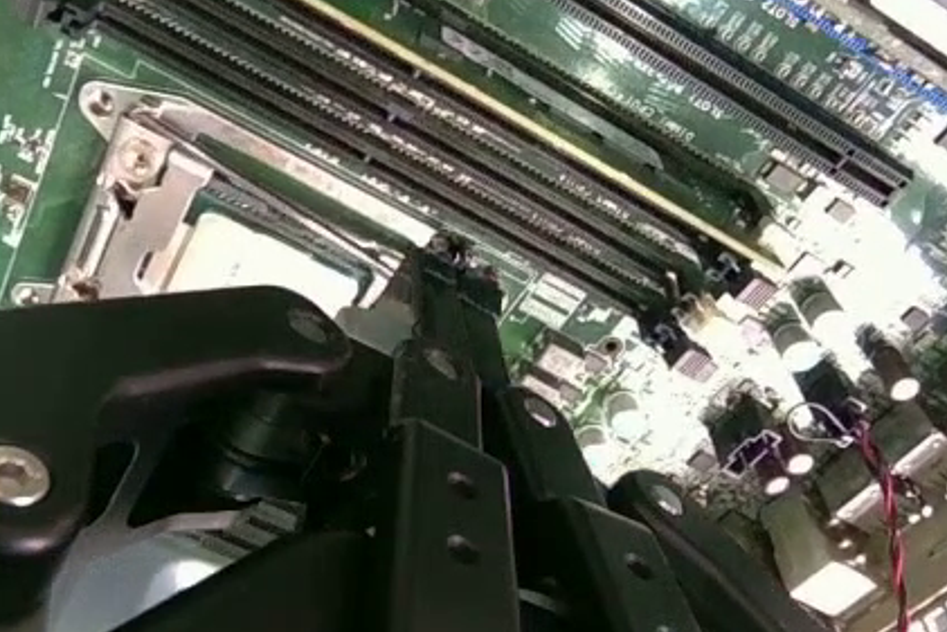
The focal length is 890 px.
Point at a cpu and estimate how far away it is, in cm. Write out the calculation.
Position in the image: (275, 257)
Opposite edges: (182, 248), (353, 276)
Span in pixels = sqrt((353 - 182)^2 + (276 - 248)^2) = 173 px
Actual span ≈ 3.8 cm
Depth = focal length * actual span / span in pixels = 890 * 3.8 / 173 = 19.5 cm
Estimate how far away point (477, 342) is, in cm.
14.0
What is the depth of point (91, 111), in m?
0.185
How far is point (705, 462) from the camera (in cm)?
22.6
